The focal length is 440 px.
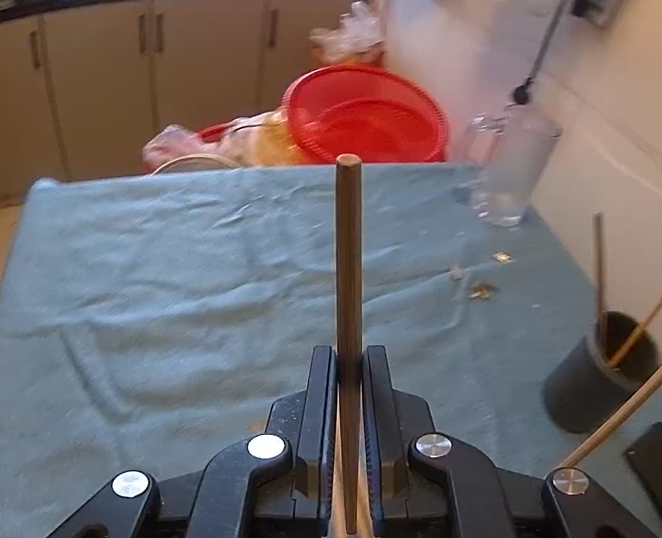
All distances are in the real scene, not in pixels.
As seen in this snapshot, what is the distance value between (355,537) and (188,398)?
0.567 ft

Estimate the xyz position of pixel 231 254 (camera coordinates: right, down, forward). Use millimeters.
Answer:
(-105, -15, 460)

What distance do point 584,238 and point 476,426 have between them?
45.5 cm

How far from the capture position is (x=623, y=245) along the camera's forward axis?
0.573 m

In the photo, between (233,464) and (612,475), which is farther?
(612,475)

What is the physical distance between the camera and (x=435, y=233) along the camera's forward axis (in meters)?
0.535

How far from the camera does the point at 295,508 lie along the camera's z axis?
0.069 meters

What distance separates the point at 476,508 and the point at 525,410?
0.369 meters

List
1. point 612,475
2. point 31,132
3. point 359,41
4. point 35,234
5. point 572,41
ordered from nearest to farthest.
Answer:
point 612,475 < point 35,234 < point 572,41 < point 359,41 < point 31,132

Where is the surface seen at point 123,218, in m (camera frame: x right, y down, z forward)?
(-0.242, -0.057, 0.471)

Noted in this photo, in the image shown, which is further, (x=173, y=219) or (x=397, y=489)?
(x=173, y=219)

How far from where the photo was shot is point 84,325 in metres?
0.367

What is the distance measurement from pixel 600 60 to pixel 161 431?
0.754 meters

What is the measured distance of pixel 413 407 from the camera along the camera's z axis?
9.4cm

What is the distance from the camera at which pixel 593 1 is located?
50.5cm

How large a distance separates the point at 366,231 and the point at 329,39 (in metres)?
0.908

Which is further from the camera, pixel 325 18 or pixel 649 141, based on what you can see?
pixel 325 18

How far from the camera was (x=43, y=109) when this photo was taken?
3.928ft

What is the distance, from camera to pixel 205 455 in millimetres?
311

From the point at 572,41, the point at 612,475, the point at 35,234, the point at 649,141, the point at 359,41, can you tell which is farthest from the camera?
the point at 359,41

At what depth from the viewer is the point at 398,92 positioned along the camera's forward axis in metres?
0.942

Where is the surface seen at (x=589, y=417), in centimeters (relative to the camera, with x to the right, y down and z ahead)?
(23.9, 14.2, 34.4)

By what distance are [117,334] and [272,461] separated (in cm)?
34.7
